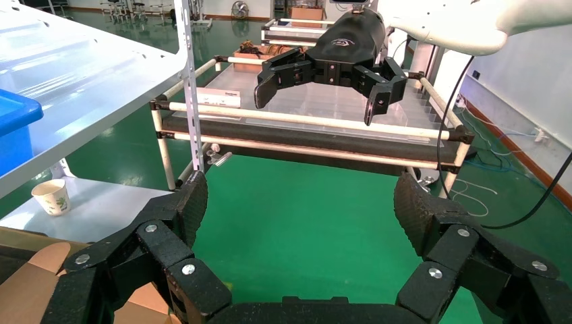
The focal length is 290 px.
Okay, and how long is the paper cup?
Answer:
94 mm
what is distance of the paper cup to the camera
Answer:
765 mm
